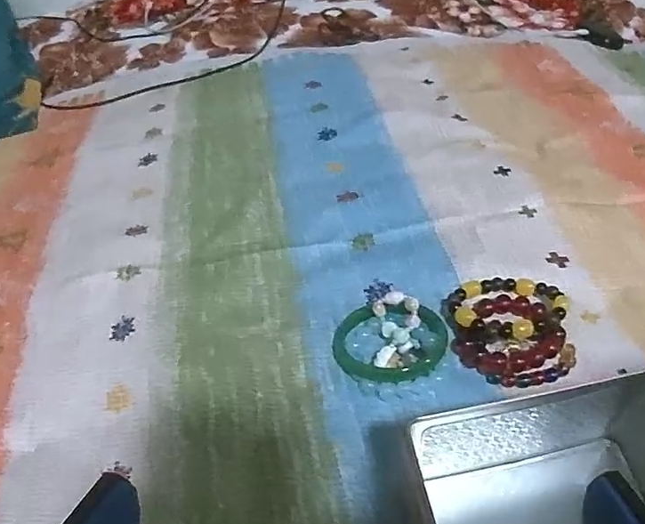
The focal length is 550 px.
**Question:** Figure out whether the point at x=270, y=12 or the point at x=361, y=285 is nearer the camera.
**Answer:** the point at x=361, y=285

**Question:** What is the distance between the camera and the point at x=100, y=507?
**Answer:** 3.6 inches

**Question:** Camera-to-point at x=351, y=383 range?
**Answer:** 13.0 inches

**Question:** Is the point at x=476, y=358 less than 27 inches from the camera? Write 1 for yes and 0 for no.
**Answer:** 1

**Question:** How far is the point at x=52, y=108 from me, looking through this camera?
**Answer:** 26.8 inches

